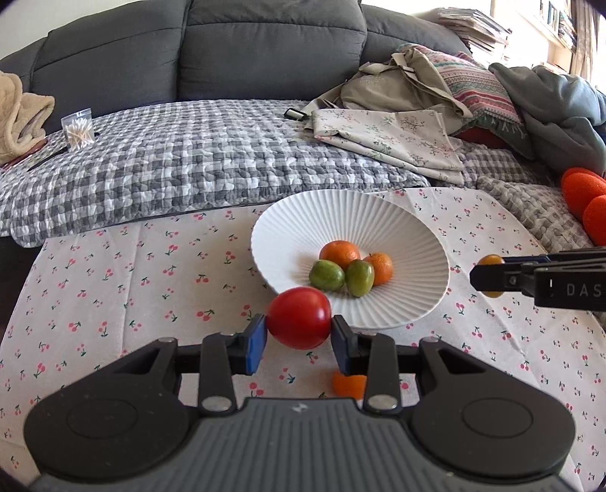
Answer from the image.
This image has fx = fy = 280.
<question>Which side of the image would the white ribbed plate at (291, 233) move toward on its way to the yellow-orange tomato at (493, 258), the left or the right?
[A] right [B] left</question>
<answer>A</answer>
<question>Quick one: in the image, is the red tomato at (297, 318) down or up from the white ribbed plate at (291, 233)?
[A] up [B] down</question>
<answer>B</answer>
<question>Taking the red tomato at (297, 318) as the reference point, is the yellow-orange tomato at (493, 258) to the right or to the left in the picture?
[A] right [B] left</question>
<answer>A</answer>
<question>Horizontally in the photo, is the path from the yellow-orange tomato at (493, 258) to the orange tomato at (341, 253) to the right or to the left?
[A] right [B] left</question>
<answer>B</answer>
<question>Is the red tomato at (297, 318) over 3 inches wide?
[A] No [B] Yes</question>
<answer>A</answer>
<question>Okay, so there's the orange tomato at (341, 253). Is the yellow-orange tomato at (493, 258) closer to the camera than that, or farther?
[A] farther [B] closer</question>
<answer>B</answer>
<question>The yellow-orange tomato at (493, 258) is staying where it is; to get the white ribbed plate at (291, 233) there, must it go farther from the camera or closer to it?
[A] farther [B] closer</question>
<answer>B</answer>
